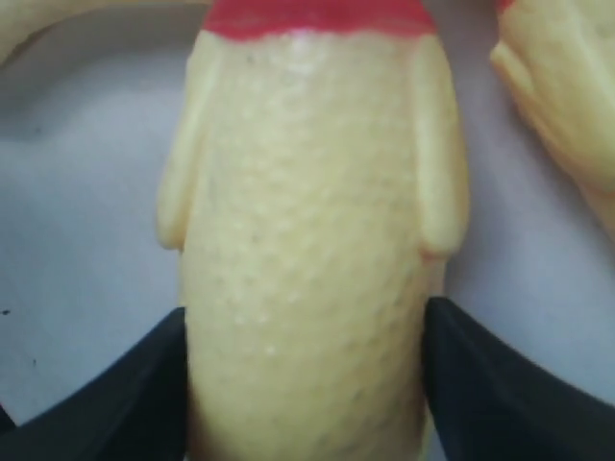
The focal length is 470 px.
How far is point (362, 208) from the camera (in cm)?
9.6
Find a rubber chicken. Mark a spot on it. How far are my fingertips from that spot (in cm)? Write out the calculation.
Where the fingertips would meet: at (312, 343), depth ~ 12.0 cm
Rubber chicken: at (312, 199), depth ~ 9.5 cm
Forward = object depth - fingertip depth = 9.5 - 12.0 = -2.5 cm
Right of the fingertips ~ 0.0 cm
Down from the fingertips ~ -3.6 cm
Total distance = sqrt(forward**2 + right**2 + down**2) = sqrt((-2.5)**2 + 0.0**2 + (-3.6)**2) = 4.4 cm
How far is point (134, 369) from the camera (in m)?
0.09
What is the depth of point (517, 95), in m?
0.13
